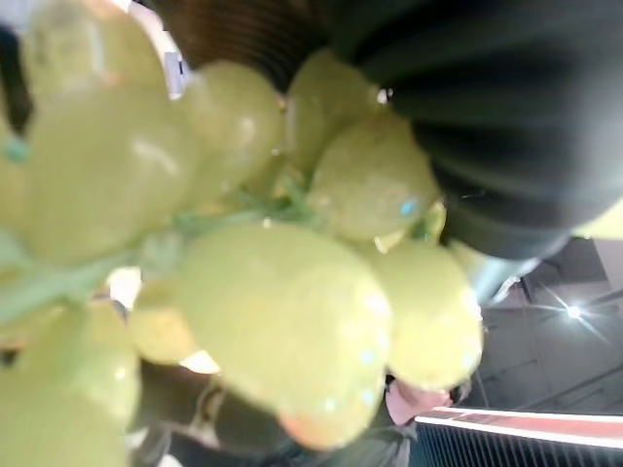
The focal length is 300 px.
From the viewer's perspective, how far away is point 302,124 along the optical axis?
7.6cm

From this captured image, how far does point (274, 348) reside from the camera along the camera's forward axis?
6.2 cm

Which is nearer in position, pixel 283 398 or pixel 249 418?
pixel 283 398

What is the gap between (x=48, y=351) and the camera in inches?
2.59

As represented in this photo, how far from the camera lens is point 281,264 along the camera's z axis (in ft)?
0.213

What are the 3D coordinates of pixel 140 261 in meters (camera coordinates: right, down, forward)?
(-0.042, 0.003, 0.073)

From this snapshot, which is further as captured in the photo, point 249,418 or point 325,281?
point 249,418

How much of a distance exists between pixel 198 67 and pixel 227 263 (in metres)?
0.049

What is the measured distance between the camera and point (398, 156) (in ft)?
0.205

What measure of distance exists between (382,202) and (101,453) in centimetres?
8.2

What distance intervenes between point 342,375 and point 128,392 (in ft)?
0.191

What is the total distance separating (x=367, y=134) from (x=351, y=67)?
0.013 metres

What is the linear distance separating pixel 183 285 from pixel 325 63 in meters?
0.059

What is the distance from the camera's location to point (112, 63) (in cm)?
7.2

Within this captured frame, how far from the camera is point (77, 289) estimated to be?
7.3 cm

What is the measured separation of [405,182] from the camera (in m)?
0.068

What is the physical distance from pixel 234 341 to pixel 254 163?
0.043m

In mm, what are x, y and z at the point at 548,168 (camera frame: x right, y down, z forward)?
(36, -13, 47)

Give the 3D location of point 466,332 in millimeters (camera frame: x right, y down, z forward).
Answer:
(37, 20, 75)

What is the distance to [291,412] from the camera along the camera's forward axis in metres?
0.061
